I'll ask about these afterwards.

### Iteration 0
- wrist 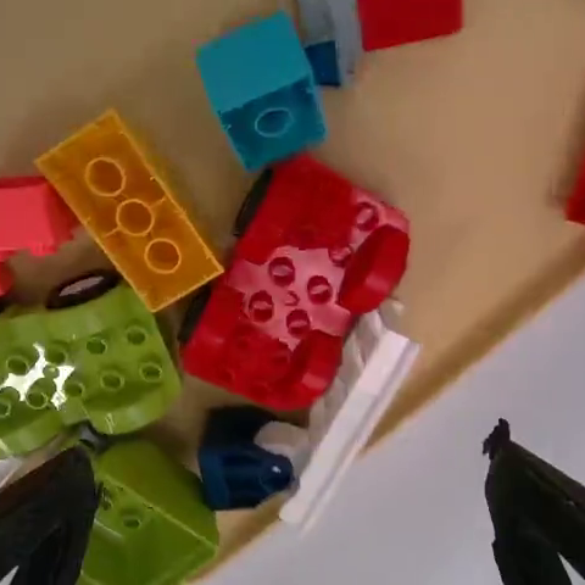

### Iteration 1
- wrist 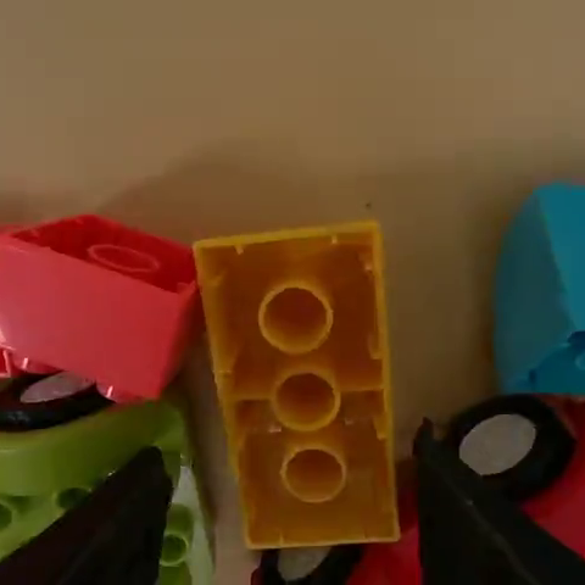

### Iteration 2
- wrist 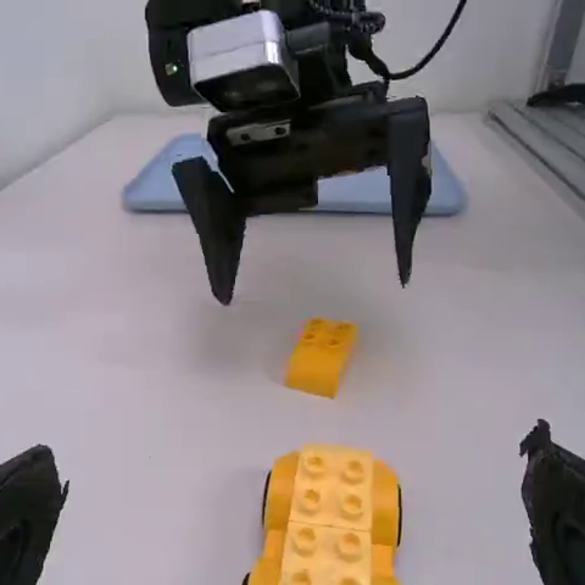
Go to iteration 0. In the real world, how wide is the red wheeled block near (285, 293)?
53 mm

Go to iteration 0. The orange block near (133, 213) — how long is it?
65 mm

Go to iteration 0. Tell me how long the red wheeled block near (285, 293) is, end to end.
94 mm

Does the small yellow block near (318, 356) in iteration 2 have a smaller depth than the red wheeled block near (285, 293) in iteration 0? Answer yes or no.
no

